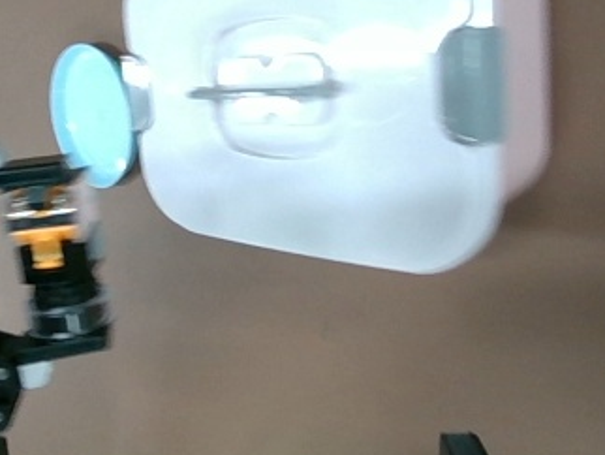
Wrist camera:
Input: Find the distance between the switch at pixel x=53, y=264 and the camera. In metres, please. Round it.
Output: 0.29
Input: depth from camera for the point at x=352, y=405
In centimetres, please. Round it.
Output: 73
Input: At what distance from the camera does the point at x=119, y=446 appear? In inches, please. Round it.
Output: 42
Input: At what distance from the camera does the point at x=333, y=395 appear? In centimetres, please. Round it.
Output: 75
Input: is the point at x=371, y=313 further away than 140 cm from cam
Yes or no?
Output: No.
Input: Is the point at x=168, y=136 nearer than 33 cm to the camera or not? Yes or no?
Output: No.
